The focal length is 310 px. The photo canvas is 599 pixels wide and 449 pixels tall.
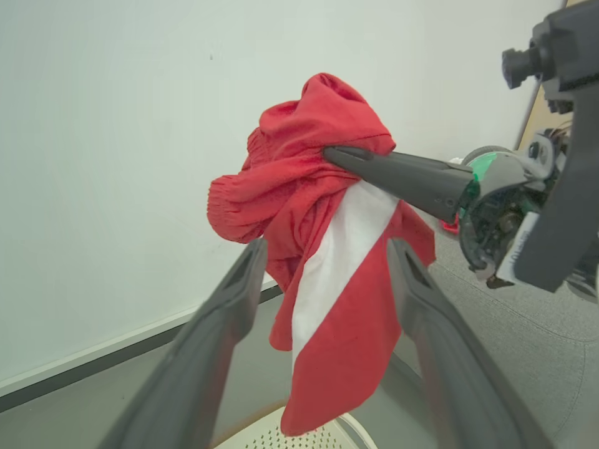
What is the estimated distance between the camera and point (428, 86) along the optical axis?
880 millimetres

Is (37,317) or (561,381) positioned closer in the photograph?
(561,381)

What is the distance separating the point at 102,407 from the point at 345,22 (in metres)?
0.938

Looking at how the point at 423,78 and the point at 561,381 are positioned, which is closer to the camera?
the point at 561,381

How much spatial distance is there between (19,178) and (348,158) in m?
0.529

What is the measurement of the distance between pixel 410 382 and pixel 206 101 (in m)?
0.719

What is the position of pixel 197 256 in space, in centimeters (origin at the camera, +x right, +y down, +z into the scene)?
(-22.6, 7.3, 69.8)

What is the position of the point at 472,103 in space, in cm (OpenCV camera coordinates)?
(62.0, -43.5, 103.7)

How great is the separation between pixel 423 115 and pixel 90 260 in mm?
937

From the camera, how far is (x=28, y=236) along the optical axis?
0.510 metres

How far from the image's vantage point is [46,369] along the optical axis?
1.968 ft

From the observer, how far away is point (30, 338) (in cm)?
57.2

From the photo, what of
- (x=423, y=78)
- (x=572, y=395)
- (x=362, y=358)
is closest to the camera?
(x=362, y=358)

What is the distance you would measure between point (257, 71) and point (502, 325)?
61.5 centimetres

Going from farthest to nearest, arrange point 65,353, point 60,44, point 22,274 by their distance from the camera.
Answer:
1. point 65,353
2. point 22,274
3. point 60,44

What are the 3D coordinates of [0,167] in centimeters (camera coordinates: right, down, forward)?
(-43.4, -8.3, 45.6)

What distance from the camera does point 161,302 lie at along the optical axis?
69.5cm

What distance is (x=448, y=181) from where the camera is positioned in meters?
0.176

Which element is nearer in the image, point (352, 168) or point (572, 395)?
point (352, 168)

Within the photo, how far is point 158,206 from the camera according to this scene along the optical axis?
607 mm

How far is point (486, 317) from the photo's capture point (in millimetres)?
428

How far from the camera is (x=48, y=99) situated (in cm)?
45.7

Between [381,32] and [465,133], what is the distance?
578 mm
